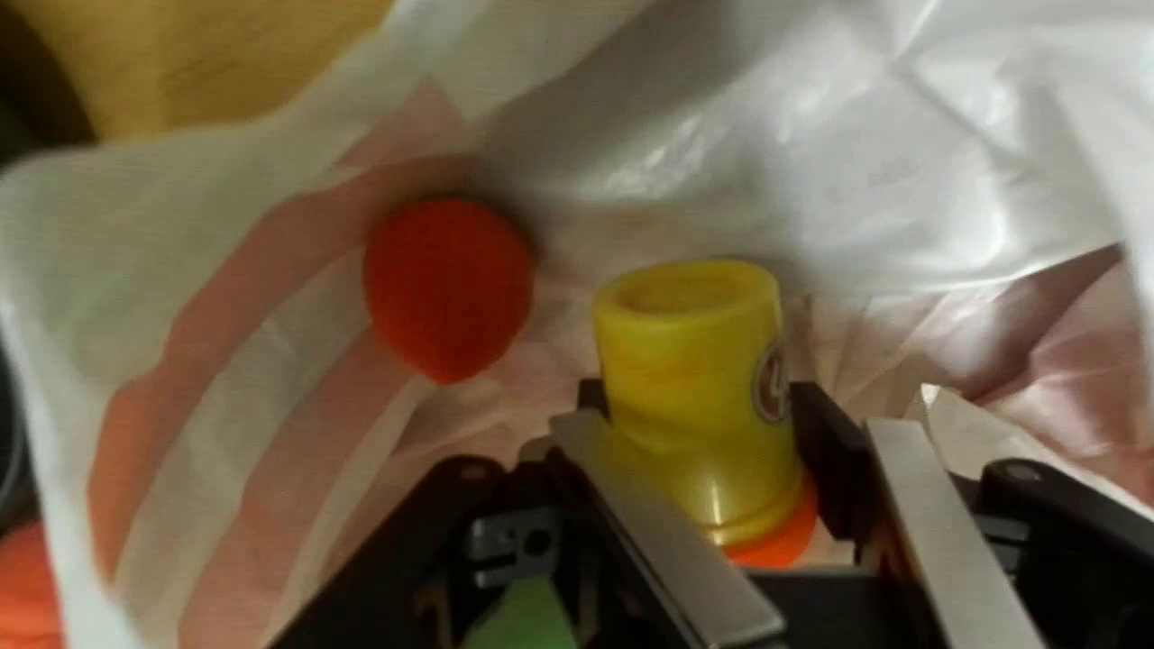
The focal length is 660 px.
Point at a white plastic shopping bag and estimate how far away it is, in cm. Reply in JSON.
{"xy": [856, 163], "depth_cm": 16.6}
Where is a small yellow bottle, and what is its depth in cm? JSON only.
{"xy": [690, 361], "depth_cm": 12.5}
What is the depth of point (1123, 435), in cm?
19.1
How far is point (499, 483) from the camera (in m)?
0.112
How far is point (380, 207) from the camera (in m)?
0.165
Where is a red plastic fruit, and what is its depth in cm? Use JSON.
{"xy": [449, 288], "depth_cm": 16.5}
